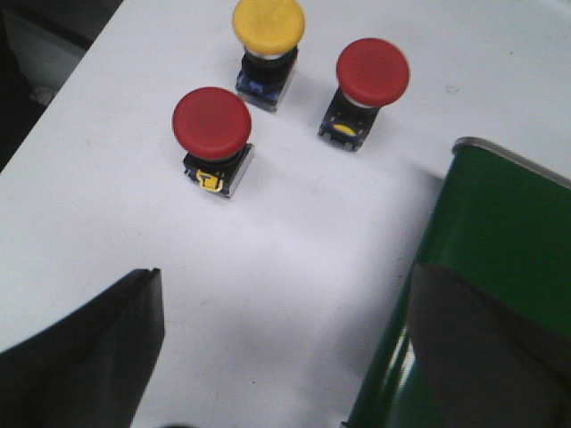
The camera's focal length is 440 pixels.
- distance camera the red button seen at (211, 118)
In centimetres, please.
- ~21.2 centimetres.
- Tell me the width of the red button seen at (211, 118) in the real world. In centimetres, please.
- ~3.7 centimetres.
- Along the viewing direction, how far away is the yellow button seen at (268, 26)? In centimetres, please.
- ~22.7 centimetres.
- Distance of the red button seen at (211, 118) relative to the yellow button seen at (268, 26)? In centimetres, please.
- ~5.9 centimetres.
